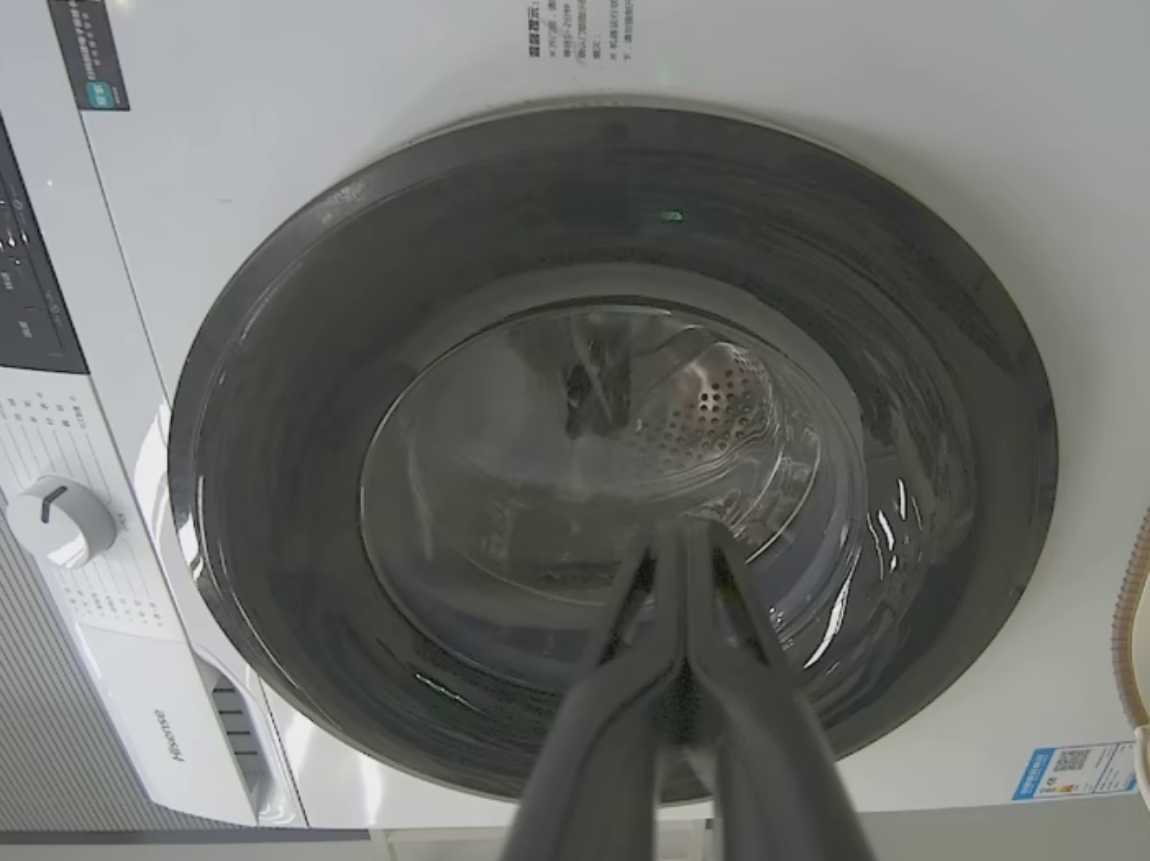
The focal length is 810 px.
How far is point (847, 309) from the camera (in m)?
0.37
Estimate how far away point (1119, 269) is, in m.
0.40
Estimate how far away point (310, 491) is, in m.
0.41
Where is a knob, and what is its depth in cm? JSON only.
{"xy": [59, 520], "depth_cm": 43.0}
